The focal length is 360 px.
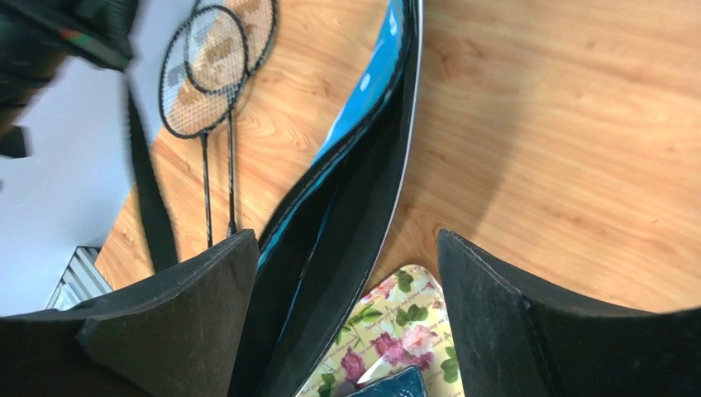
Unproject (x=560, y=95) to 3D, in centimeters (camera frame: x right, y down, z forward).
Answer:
(21.6, -10.2, 35.4)

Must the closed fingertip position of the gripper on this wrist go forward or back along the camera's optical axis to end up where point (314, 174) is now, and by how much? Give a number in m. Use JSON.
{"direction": "forward", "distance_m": 0.119}

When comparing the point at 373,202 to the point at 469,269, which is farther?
the point at 373,202

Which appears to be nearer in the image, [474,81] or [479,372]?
[479,372]

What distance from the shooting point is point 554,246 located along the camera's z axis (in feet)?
1.099

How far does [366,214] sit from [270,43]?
378mm

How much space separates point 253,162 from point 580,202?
40.8 cm

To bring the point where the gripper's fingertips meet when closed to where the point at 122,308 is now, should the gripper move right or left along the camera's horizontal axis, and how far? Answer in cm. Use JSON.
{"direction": "left", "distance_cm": 3.9}

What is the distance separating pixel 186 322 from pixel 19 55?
186mm

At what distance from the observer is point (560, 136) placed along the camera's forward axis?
0.348 meters

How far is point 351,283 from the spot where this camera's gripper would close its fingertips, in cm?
15.4

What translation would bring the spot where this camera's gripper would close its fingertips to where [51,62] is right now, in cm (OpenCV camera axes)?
(-15.2, -9.0, 3.9)

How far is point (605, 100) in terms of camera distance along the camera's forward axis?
1.103ft

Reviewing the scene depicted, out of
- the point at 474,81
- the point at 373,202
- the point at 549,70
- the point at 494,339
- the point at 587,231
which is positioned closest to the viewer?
the point at 494,339

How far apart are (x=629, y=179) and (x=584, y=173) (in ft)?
0.116

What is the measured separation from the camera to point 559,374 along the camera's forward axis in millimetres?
63

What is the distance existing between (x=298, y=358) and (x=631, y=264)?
307mm

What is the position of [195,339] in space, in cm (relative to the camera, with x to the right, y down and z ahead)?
(-3.9, 3.6, 9.0)

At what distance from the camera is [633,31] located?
336 millimetres

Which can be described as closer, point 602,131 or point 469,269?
point 469,269

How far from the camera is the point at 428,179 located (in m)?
0.400

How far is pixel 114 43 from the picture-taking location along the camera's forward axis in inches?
6.88

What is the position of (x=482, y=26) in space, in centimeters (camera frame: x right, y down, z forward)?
(15.5, -19.3, 40.2)

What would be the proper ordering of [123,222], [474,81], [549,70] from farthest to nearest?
[123,222] → [474,81] → [549,70]

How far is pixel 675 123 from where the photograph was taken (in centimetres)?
31.0

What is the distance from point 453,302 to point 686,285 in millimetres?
297

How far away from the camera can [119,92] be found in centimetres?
60.5
